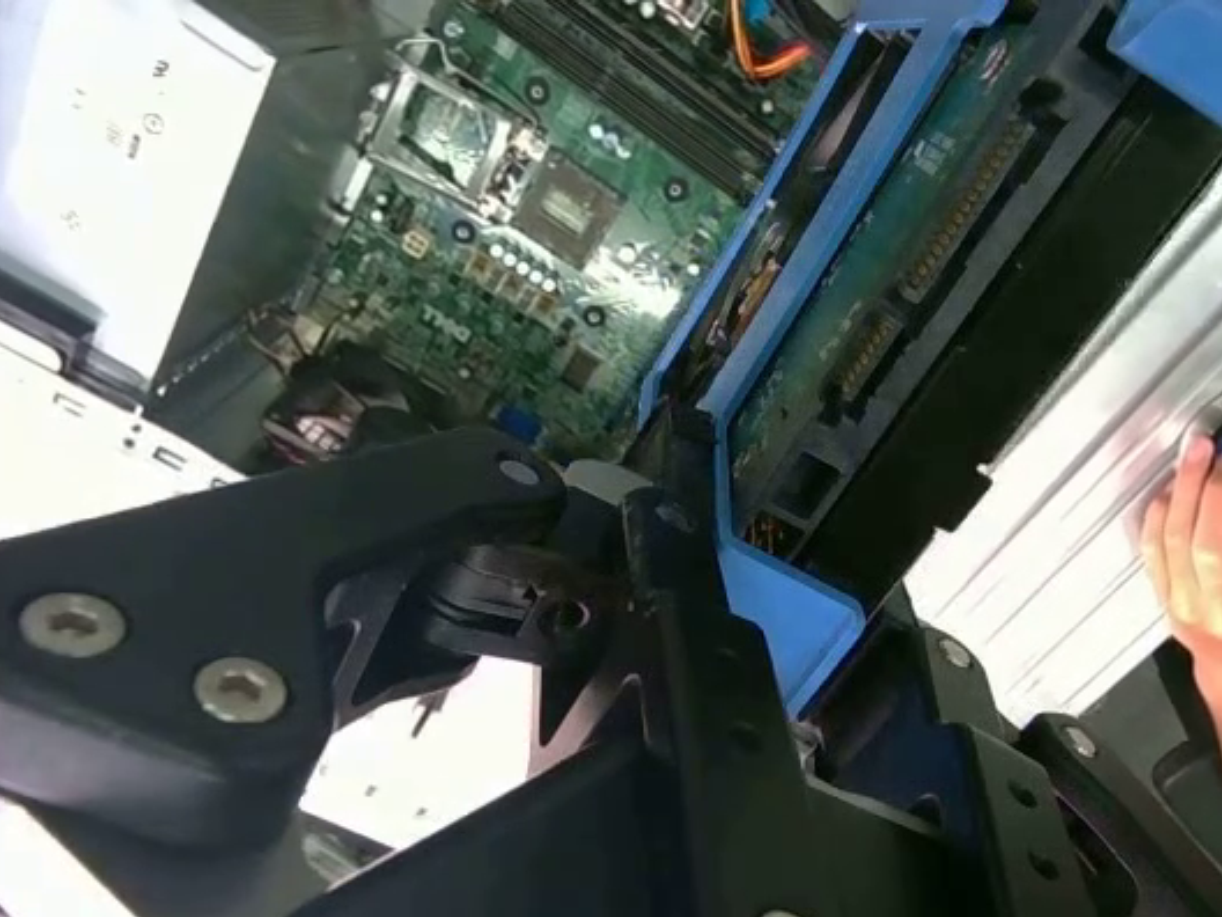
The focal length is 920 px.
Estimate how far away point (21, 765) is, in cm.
6.2
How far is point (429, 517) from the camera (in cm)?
9.4
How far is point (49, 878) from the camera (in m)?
0.063
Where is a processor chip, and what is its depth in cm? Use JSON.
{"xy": [565, 214], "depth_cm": 43.8}
